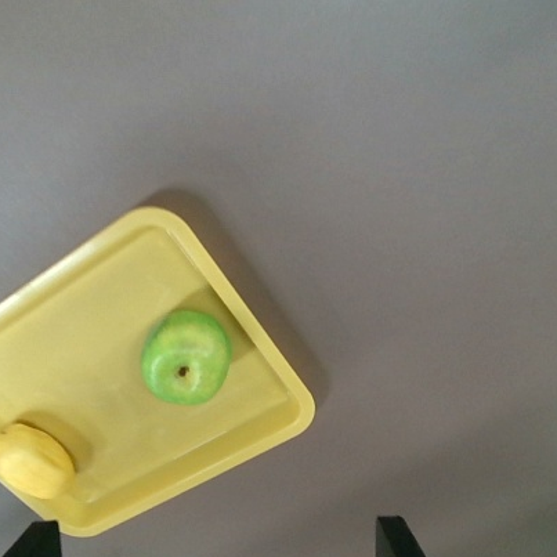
1. Which way, and how far, should the hand shift sideways to be centered on the apple at pixel <185, 358>?
4.3 cm to the left
2. Tool tip moves 44 cm along its heading. Still short of the apple at pixel <185, 358> afterwards? Return a boolean.
false
3. In the camera on the hand, the apple at pixel <185, 358> is how much up or down from the gripper center line?
0.7 cm up
